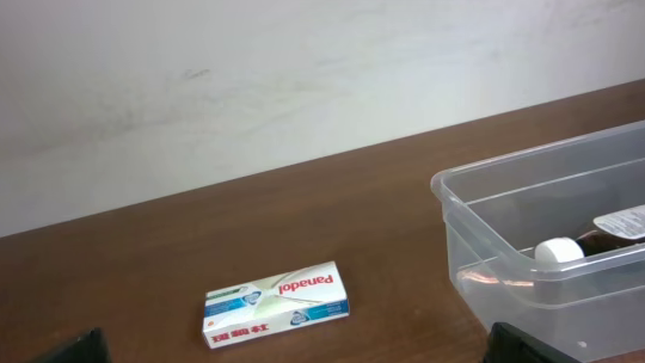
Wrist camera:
(1) Hey, can you tell me if the box at (295, 299) is narrower than 2 centimetres?
Solution: no
(2) Which side is the white cap at (558, 250) on compared to the box at (295, 299) in the image, right or left?
Solution: right
